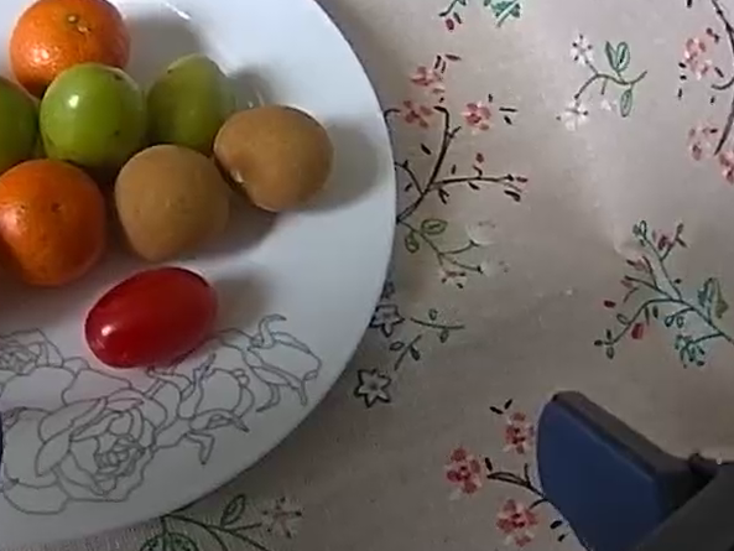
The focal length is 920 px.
**Question:** If a scanner read the photo column by column starting from the left, which would it reach first: the orange at (43, 211) or the brown kiwi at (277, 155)?
[A] the brown kiwi
[B] the orange
**Answer:** [B]

**Question:** Which side of the orange at (43, 211), right or left in the camera view, faces away from the brown kiwi?
[A] left
[B] right
**Answer:** [A]

